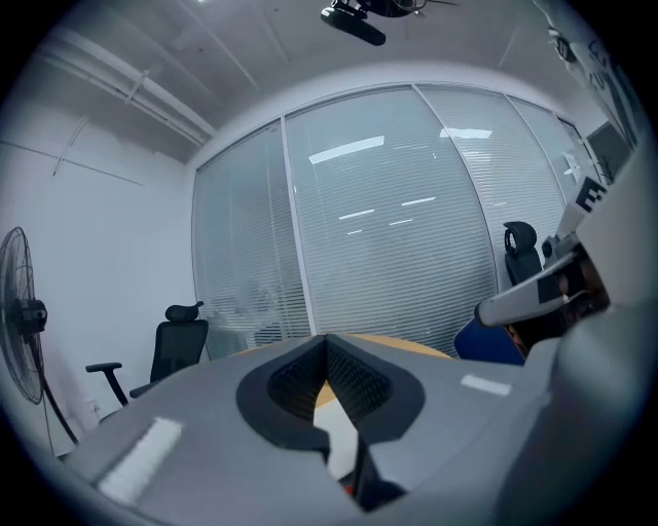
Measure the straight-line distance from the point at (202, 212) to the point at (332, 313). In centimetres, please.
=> about 137.7 centimetres
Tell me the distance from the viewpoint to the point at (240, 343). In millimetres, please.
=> about 1002 millimetres
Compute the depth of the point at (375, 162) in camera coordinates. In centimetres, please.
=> about 79.8 centimetres
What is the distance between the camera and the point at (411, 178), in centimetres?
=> about 74.8 centimetres
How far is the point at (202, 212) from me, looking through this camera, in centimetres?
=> about 112.1 centimetres
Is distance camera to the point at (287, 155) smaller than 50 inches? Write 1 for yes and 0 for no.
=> 1
